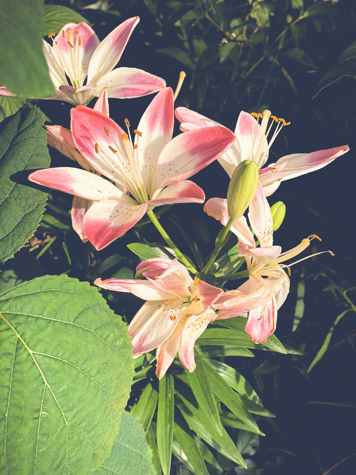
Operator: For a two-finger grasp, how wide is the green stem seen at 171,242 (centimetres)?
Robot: 0.4 centimetres
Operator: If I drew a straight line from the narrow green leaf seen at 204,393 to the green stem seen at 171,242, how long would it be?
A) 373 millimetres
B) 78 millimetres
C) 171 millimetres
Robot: C) 171 millimetres
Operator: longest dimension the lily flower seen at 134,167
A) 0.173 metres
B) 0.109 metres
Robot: A) 0.173 metres
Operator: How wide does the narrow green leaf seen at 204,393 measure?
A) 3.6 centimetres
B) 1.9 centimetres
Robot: B) 1.9 centimetres
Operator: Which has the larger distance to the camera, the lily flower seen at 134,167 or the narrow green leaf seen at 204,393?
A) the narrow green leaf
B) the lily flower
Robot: A) the narrow green leaf
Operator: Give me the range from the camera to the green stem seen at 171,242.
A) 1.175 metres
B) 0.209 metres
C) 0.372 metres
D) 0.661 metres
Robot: C) 0.372 metres
